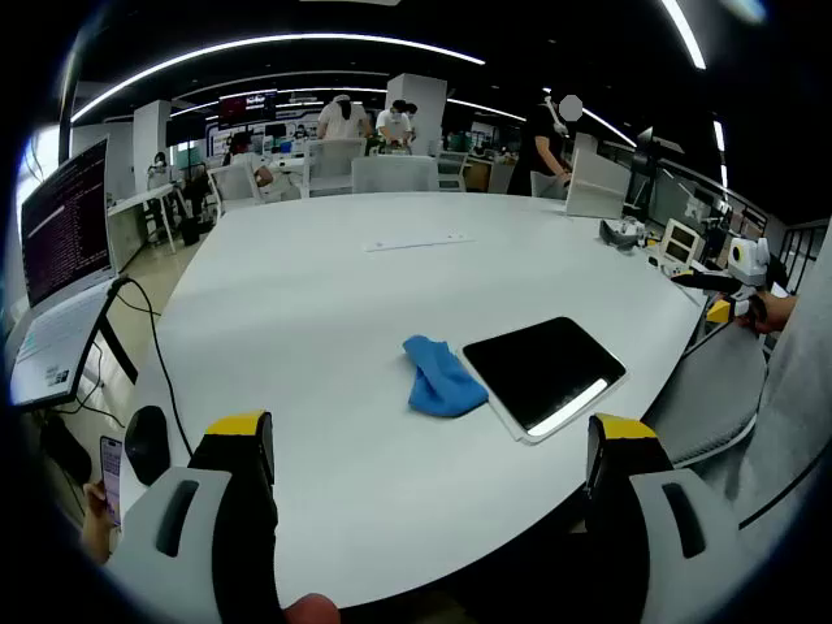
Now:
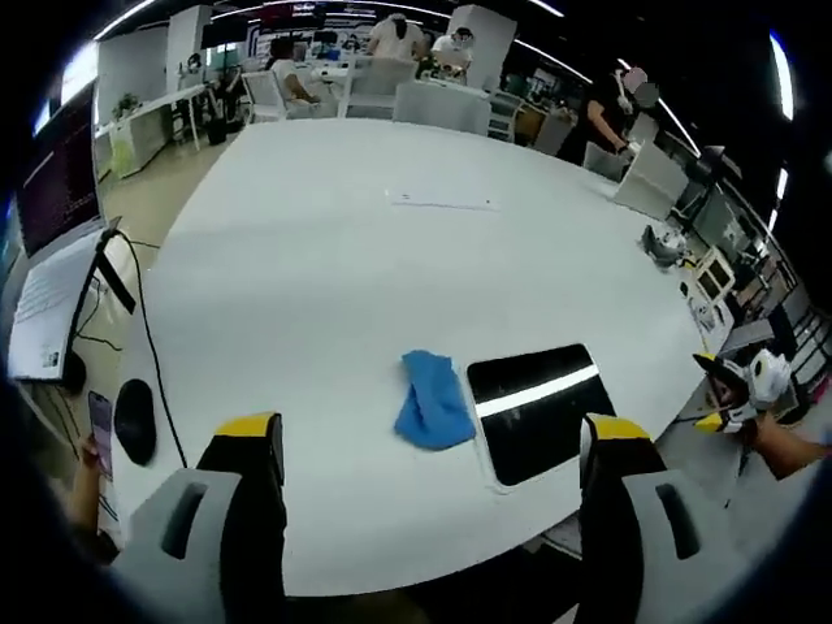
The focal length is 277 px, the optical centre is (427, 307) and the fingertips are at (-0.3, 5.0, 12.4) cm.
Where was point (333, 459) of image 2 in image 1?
[353, 442]
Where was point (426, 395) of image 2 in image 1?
[433, 371]
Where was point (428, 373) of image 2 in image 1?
[430, 355]
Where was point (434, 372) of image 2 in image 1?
[436, 354]
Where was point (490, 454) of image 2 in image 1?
[509, 412]
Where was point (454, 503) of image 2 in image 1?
[487, 462]
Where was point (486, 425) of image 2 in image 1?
[497, 390]
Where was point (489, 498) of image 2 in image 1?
[521, 450]
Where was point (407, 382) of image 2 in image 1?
[412, 369]
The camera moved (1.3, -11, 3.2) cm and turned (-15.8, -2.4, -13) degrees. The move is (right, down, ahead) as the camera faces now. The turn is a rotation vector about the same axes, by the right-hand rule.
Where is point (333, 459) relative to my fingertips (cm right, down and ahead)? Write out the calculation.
Match in image 1: (353, 442)
Lens distortion: too large to triangulate
Estimated depth ≈ 23.6 cm
Right of the camera ≈ -9.4 cm
Down from the camera ≈ 15.3 cm
Offset = (right, down, depth) - fingertips = (-9.4, 15.3, 23.6) - (-0.3, 5.0, 12.4) = (-9.1, 10.3, 11.2) cm
Between the fingers? no
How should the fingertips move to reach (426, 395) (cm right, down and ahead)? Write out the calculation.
Match in image 1: (433, 371)
Lens distortion: small
Corrected for the turn = (433, 371) rotated by (15.8, 2.4, 13) degrees = (439, 295)
Parallax in y = 295 - 395 = -100 px
Pixels from centre = 295 - 307 = -12 px
Depth = (focal length × move down - pixels from centre × move ahead) / parallax = (277 × (-11) - (-12) × 3.2) / (-100) = (-3047 - (-38.4)) / (-100) = -3008.6 / (-100) = 30.1 cm
Right of the camera ≈ -0.1 cm
Down from the camera ≈ 9.9 cm
Offset = (right, down, depth) - fingertips = (-0.1, 9.9, 30.1) - (-0.3, 5.0, 12.4) = (0.2, 4.9, 17.7) cm
Between the fingers? no
